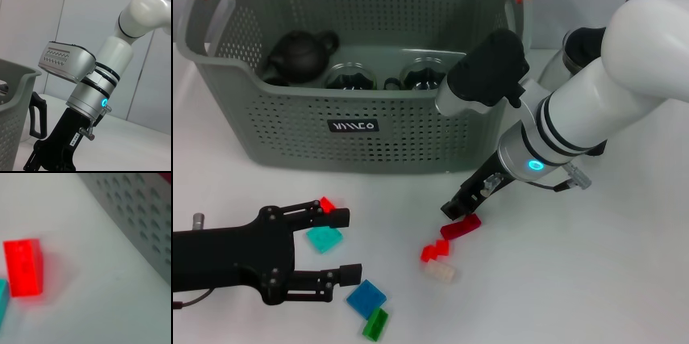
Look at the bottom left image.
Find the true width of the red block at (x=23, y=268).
21 mm
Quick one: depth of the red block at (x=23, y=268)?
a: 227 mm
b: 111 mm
a
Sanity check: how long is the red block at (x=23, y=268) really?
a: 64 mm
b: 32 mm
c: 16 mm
b
